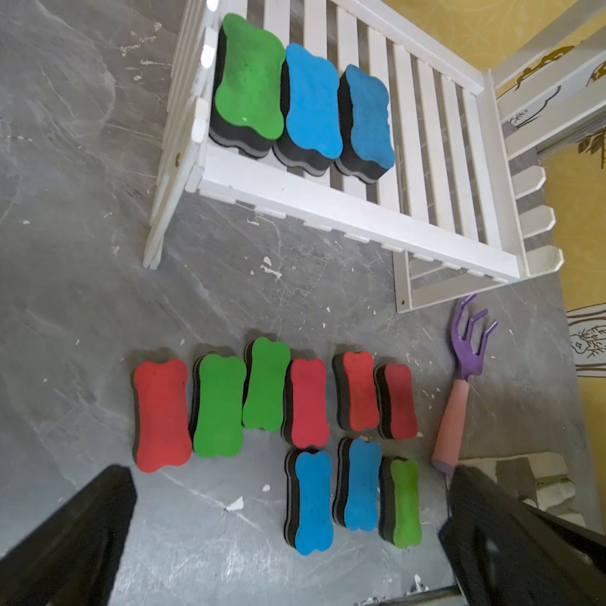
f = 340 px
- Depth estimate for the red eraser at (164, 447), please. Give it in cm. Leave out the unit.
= 24.1
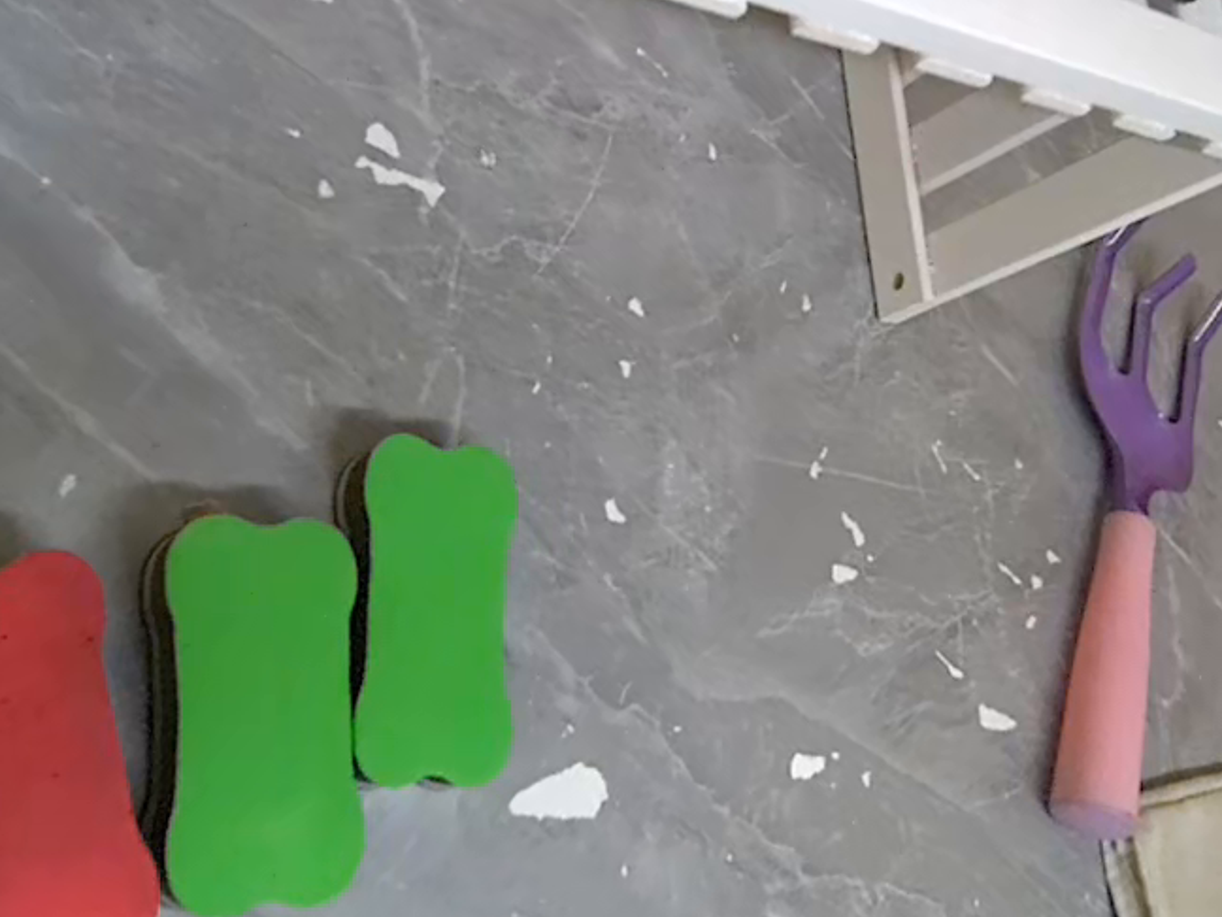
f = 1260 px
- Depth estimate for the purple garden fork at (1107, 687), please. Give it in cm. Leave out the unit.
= 40.1
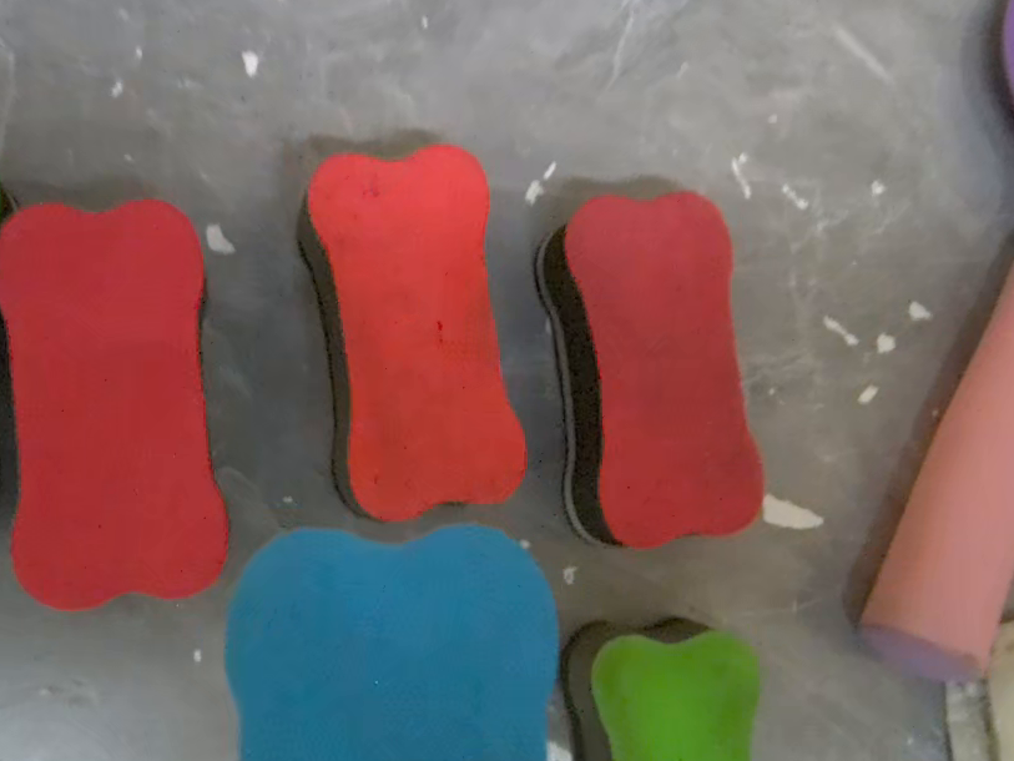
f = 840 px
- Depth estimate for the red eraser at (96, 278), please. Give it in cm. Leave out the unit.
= 15.9
